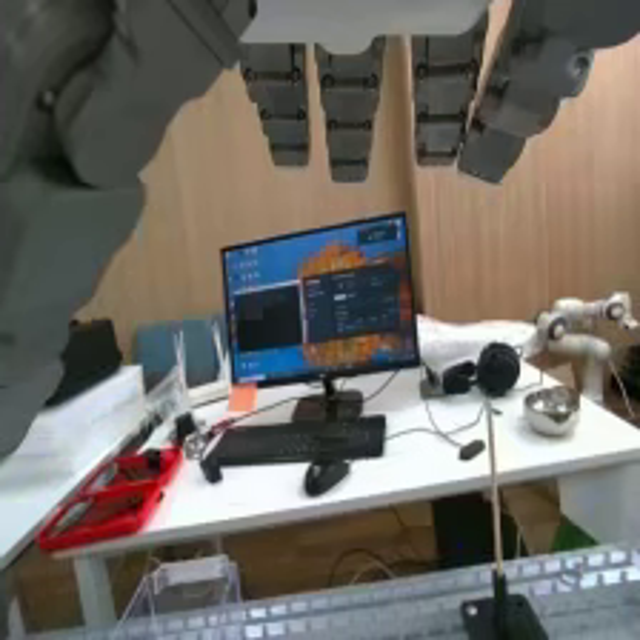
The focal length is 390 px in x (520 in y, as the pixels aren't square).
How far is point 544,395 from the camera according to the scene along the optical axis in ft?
2.825

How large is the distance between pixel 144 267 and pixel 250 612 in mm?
2709

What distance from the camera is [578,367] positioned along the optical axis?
2.472m

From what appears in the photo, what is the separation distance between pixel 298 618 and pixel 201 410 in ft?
3.174

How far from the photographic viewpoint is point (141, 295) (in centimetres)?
283.0

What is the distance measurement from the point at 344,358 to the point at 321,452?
256 mm

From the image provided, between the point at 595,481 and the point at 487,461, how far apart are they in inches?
8.24

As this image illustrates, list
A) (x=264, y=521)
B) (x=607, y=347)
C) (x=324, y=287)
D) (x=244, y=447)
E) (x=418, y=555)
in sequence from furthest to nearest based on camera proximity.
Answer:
1. (x=607, y=347)
2. (x=418, y=555)
3. (x=324, y=287)
4. (x=244, y=447)
5. (x=264, y=521)

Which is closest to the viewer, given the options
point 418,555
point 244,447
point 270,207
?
point 244,447

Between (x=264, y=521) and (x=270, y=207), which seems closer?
(x=264, y=521)

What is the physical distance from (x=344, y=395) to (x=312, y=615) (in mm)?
739

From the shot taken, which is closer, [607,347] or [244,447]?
[244,447]

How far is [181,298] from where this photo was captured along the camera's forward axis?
9.263 feet

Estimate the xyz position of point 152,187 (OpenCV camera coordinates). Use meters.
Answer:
(-1.225, -0.707, 2.785)

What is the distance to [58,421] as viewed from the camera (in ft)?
3.286

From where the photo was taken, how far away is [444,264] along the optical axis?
2545 millimetres

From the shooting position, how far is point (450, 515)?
1084 millimetres

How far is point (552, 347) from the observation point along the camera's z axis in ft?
7.766

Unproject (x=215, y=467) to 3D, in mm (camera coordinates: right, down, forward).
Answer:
(-246, 254, 887)

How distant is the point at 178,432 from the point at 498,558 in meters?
0.926

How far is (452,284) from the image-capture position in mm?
2557

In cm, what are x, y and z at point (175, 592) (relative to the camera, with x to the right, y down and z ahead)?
(-17.0, 23.7, 44.5)

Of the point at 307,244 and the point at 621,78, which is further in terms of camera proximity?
the point at 621,78
